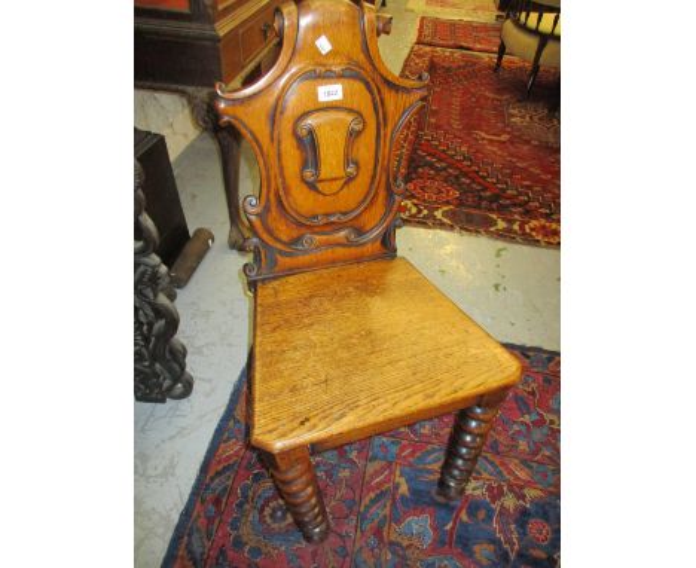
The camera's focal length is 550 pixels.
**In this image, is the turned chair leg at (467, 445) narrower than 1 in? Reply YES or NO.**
NO

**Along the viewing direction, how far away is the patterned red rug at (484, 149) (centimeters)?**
228.9 cm

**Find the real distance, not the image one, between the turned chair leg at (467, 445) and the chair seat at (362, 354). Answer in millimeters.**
276 mm

